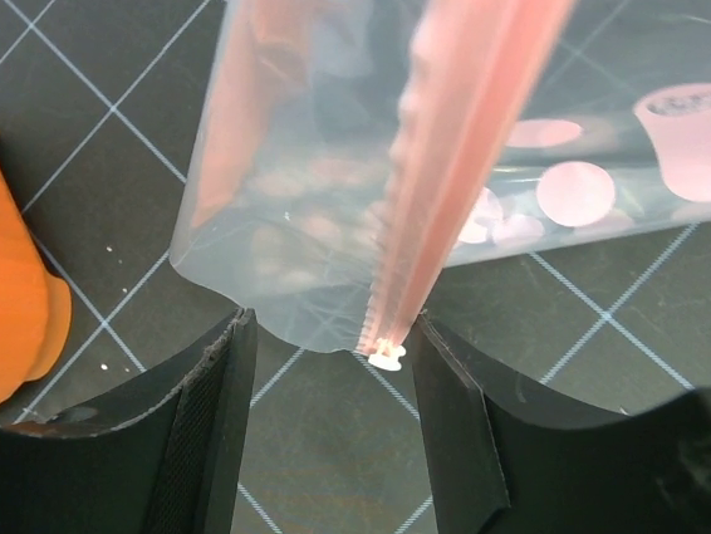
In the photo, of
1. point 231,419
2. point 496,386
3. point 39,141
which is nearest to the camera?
point 496,386

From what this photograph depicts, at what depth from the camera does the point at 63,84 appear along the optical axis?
353 millimetres

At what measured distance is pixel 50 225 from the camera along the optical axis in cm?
33.8

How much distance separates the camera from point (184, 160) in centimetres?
32.4

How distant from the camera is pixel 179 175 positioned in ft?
1.061

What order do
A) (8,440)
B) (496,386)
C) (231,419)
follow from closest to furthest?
(8,440) < (496,386) < (231,419)

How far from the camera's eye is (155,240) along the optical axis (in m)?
0.321

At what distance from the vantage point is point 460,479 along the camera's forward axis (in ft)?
0.311

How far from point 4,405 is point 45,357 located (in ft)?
0.179

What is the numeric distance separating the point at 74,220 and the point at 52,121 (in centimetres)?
8.0

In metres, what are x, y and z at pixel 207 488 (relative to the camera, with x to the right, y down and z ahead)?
(-0.029, 0.044, 0.096)

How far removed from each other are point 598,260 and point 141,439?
0.259 m

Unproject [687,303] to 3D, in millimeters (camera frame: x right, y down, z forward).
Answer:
(171, 19, 256)

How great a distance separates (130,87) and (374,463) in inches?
11.72

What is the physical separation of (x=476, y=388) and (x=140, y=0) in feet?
1.251

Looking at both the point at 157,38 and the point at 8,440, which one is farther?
the point at 157,38

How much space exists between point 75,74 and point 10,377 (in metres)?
0.217

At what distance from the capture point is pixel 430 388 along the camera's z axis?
123mm

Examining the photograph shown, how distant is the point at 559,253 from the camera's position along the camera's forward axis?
0.890 feet

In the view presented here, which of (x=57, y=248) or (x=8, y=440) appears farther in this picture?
(x=57, y=248)

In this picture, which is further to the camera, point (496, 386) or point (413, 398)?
point (413, 398)

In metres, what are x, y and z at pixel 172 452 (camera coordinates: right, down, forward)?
(-0.029, 0.029, 0.076)

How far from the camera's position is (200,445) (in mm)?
91
